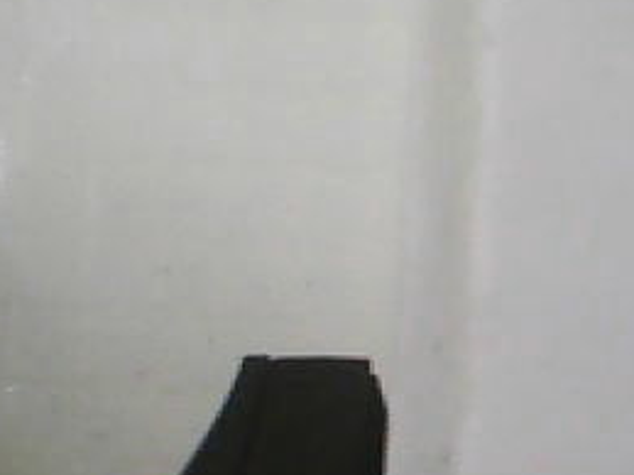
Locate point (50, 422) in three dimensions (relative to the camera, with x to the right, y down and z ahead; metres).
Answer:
(-0.062, 0.043, 0.307)

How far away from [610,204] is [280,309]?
0.736ft

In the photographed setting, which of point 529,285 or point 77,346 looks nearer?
point 529,285

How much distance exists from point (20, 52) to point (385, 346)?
11.3cm

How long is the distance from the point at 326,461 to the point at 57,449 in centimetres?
21.9

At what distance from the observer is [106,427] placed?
0.306 meters

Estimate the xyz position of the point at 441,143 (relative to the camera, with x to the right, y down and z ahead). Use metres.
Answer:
(0.010, -0.007, 0.093)

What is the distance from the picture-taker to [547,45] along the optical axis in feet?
0.259

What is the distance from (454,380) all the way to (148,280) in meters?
0.226

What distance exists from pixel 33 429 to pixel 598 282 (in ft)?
0.812

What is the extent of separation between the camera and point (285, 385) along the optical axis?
0.111m

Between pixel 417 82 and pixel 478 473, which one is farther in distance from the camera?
pixel 417 82

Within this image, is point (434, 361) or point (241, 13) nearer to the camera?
point (434, 361)

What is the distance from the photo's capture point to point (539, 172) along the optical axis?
0.079 metres

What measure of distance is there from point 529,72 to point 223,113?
0.731ft

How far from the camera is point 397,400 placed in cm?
10.1

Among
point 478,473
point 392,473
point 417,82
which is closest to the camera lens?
point 478,473

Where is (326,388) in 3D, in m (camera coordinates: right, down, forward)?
(0.001, 0.013, 0.110)

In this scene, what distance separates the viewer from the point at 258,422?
0.106m

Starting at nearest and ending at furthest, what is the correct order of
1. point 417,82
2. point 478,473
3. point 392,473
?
point 478,473 < point 392,473 < point 417,82

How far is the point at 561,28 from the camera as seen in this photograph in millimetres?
79

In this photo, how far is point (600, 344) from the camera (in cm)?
7.9

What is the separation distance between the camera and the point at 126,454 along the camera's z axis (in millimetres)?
306
